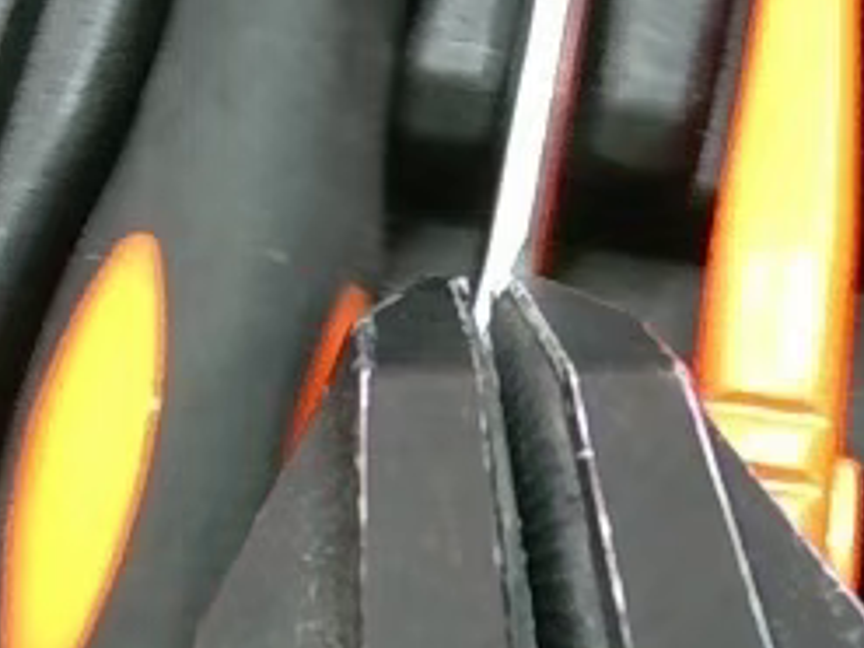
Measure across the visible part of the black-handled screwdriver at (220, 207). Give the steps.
Real size: about 2.1 cm
Edge pixels: (110, 176), (376, 251)
Apparent size = sqrt((376 - 110)^2 + (251 - 176)^2) = 276 px
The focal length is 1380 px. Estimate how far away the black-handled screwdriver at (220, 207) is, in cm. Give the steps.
Depth = focal length * real size / apparent size = 1380 * 2.1 / 276 = 10.5 cm
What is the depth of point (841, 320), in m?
0.105
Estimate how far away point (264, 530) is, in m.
0.070
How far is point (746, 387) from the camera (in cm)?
10.2
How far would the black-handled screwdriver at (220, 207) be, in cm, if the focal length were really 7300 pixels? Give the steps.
Depth = focal length * real size / apparent size = 7300 * 2.1 / 276 = 55.5 cm
